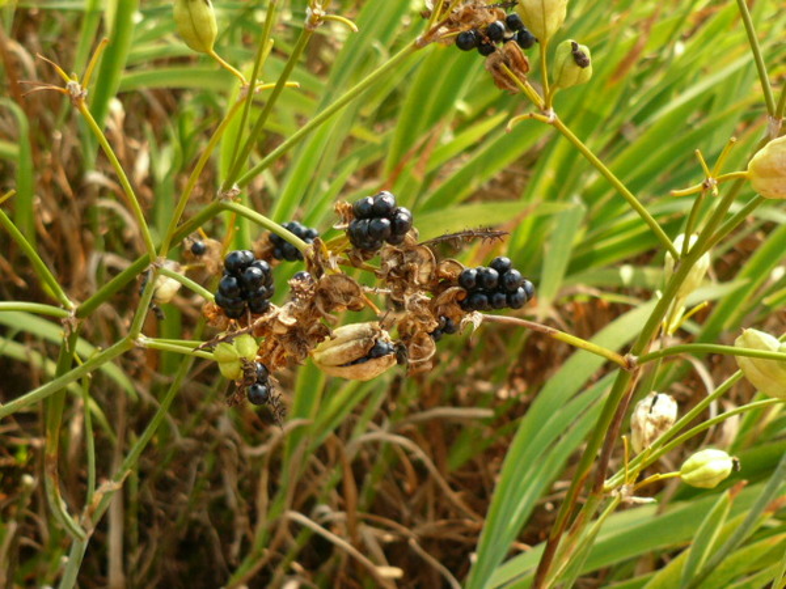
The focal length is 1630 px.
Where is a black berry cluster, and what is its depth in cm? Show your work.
Location: (494, 287)
Edge pixels: (461, 287), (533, 287)
Apparent size = 533 - 461 = 72 px
Real size ~ 2.1 cm
Depth = focal length * real size / apparent size = 1630 * 2.1 / 72 = 47.5 cm
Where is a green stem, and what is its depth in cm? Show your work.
Location: (328, 113)
Edge pixels: (239, 183), (415, 45)
Apparent size = sqrt((415 - 239)**2 + (183 - 45)**2) = 224 px
Real size ~ 6.6 cm
Depth = focal length * real size / apparent size = 1630 * 6.6 / 224 = 48.0 cm
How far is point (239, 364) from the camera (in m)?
0.490
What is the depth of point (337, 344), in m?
0.474
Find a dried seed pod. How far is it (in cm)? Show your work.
Location: (356, 352)
Edge pixels: (312, 357), (394, 348)
Apparent size = sqrt((394 - 312)**2 + (357 - 348)**2) = 82 px
Real size ~ 2.4 cm
Depth = focal length * real size / apparent size = 1630 * 2.4 / 82 = 47.7 cm
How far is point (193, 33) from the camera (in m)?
0.515
